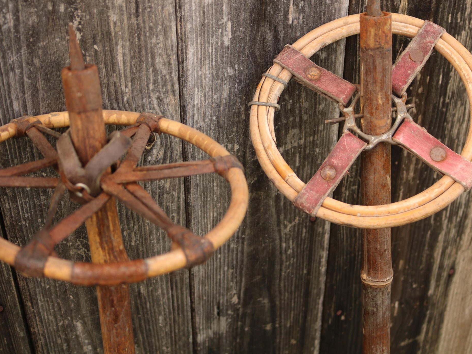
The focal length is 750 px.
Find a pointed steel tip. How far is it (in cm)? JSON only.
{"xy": [74, 50], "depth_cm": 46.6}
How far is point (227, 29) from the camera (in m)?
0.60
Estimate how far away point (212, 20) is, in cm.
59.4
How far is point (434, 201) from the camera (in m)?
0.55
